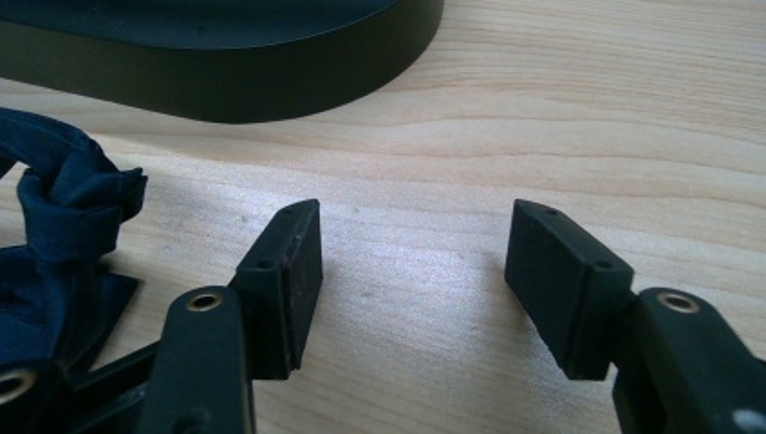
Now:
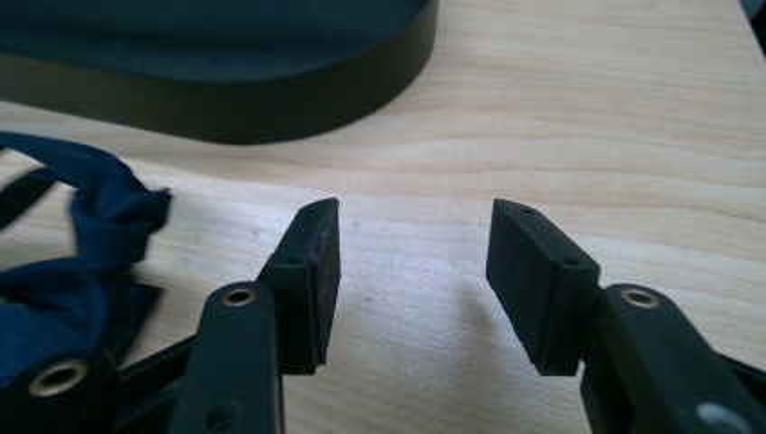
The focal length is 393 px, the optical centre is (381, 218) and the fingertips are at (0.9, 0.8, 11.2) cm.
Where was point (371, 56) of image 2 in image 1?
[374, 25]
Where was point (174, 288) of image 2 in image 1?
[153, 279]
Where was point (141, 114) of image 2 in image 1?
[119, 87]
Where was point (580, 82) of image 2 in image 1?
[600, 60]
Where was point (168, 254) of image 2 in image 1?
[148, 241]
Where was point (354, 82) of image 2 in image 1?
[355, 54]
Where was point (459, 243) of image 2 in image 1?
[468, 234]
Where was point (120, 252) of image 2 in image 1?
[82, 242]
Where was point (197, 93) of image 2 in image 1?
[180, 62]
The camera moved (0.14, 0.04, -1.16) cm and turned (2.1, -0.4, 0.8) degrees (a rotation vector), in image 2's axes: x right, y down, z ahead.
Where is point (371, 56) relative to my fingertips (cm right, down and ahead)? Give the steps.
Same point in image 1: (374, 25)
Lens distortion: small, but there's too little parallax to triangulate reliably
Depth by eye ≈ 13.3 cm
Right of the camera = (x - centre x) × depth / focal length = (371 - 381) × 13.3 / 393 = -0.3 cm
Down from the camera = (y - centre y) × depth / focal length = (56 - 218) × 13.3 / 393 = -5.5 cm
Offset = (right, down, depth) - fingertips = (-0.3, -5.5, 13.3) - (0.9, 0.8, 11.2) = (-1.2, -6.3, 2.1) cm
If I closed now, would that point be between the fingertips? no
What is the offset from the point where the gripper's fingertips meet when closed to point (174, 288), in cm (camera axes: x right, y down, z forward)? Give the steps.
Same point in image 1: (153, 279)
Lens distortion: small
Without the rotation = (153, 279) rotated by (-2.1, 0.4, -0.8) degrees = (156, 297)
Disparity in x = 156 - 174 = -18 px
Pixels from centre = 156 - 381 = -225 px
Depth = (focal length × move right - pixels from centre × move ahead) / disparity = (393 × 0.14 - (-225) × (-1.16)) / (-18) = (55.02 - 261) / (-18) = -205.98 / (-18) = 11.4 cm
Right of the camera = (x - centre x) × depth / focal length = (174 - 381) × 11.4 / 393 = -6.0 cm
Down from the camera = (y - centre y) × depth / focal length = (288 - 218) × 11.4 / 393 = 2.0 cm
Offset = (right, down, depth) - fingertips = (-6.0, 2.0, 11.4) - (0.9, 0.8, 11.2) = (-6.9, 1.2, 0.2) cm
If I closed now, would that point be between the fingertips? no
